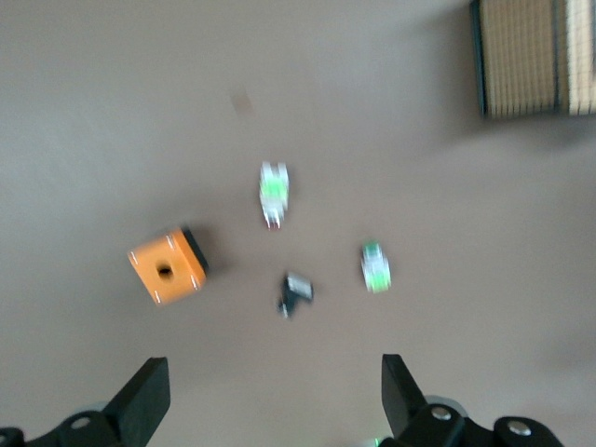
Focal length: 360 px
Question: Distance of the point at (201,412) from camera < 51 cm? Answer yes or no.
Answer: No

Question: Find the real distance, not the image one, between the point at (201,412) and the point at (512,199). Give it in centimeters. Number only.
Answer: 62.8

Question: What's the distance to the point at (79,245) from the camera position in centimeters? Number only.
Answer: 54.5

Question: If I'm looking through this camera, how far away is the point at (68,249) in centimeters? Number only.
Answer: 54.7

Question: Okay, the point at (219,410) versus the point at (512,199): which one's closer to the camera?
Answer: point at (512,199)

Question: How far from the camera would you say the point at (349,326) is in centimeters? Number only.
Answer: 59.8

